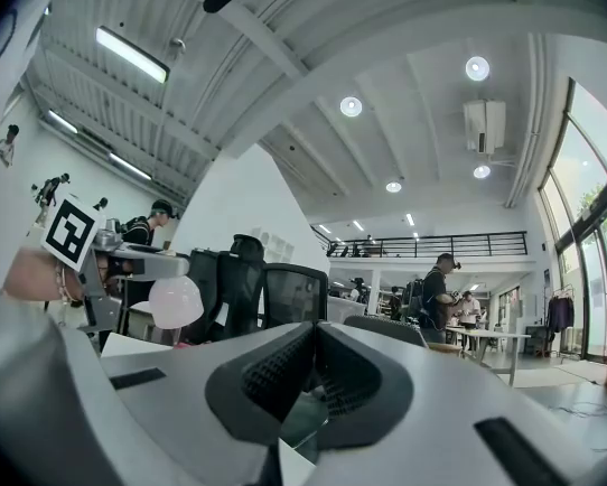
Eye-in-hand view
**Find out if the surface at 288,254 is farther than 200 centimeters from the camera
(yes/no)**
Yes.

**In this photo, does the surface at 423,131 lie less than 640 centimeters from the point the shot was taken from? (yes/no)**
Yes.

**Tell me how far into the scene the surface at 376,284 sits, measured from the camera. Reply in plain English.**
The z-distance from the camera to the surface at 376,284 is 543.8 centimeters.

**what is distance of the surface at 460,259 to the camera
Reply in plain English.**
The depth of the surface at 460,259 is 392.6 centimeters.

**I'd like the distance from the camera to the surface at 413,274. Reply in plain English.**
The estimated depth of the surface at 413,274 from the camera is 492.5 centimeters.

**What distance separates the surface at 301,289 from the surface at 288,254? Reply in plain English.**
A straight line from the surface at 301,289 to the surface at 288,254 would be 291.8 centimeters long.

